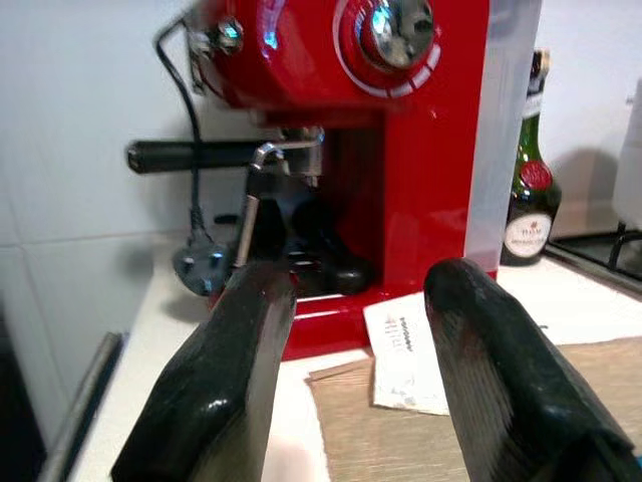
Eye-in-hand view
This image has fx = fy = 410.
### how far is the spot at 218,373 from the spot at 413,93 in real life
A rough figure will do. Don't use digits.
Twenty-six centimetres

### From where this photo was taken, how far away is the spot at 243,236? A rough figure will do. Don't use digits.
Thirty-one centimetres

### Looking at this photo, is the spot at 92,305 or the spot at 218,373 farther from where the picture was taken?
The spot at 92,305

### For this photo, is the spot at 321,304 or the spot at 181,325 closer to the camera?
The spot at 321,304

